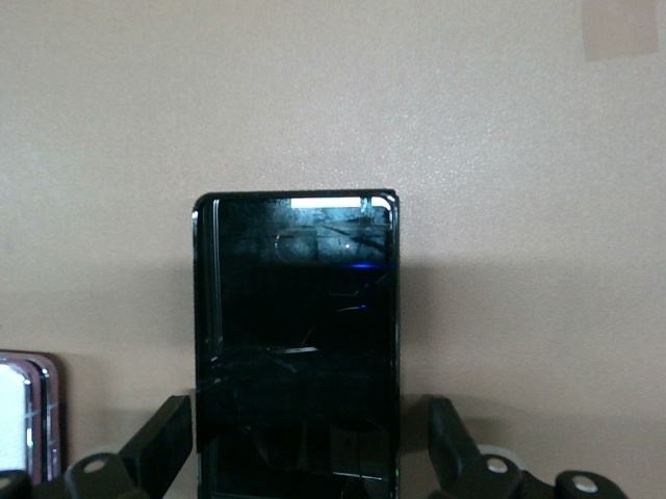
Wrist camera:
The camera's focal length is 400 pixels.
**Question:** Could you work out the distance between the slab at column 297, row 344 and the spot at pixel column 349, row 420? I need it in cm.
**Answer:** 3.0 centimeters

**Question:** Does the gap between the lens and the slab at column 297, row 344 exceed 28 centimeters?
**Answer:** no

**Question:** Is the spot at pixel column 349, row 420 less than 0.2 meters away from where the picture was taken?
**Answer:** yes

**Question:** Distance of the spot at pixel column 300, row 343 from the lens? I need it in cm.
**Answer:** 13.0 centimeters

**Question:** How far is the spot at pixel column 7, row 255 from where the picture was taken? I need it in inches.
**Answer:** 6.0 inches

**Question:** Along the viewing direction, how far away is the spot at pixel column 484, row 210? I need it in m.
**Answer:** 0.137 meters

